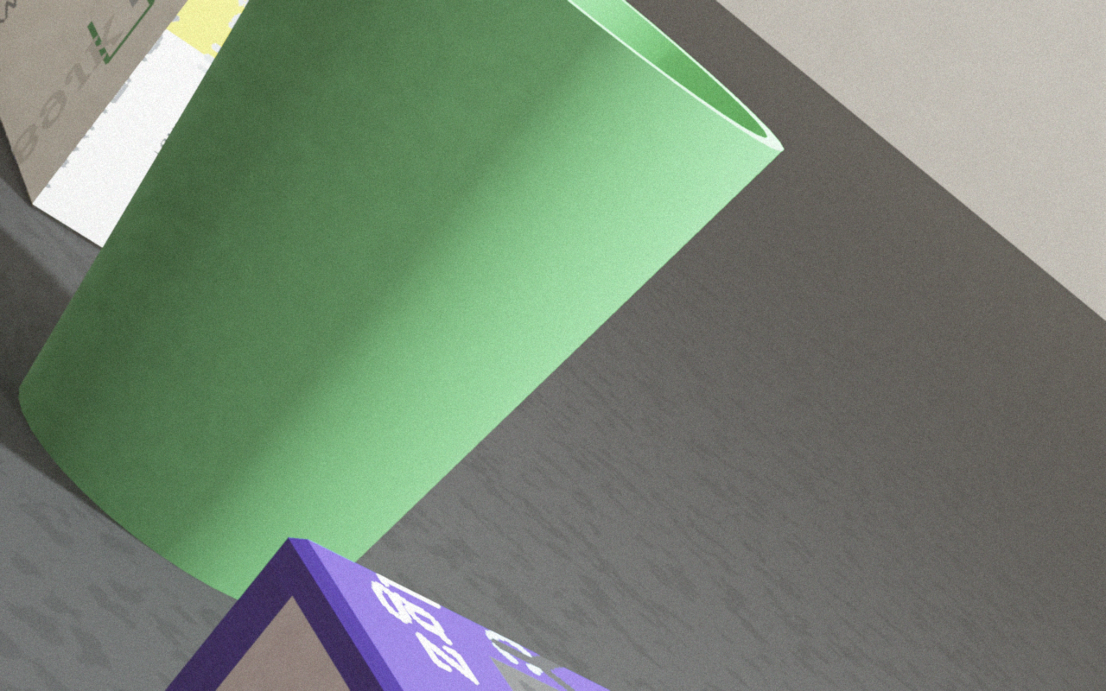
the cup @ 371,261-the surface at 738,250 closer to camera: cup @ 371,261
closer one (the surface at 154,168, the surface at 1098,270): surface at 154,168
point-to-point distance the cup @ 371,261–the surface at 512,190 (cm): 2.2
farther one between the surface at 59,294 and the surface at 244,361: surface at 59,294
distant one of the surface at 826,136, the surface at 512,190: surface at 826,136
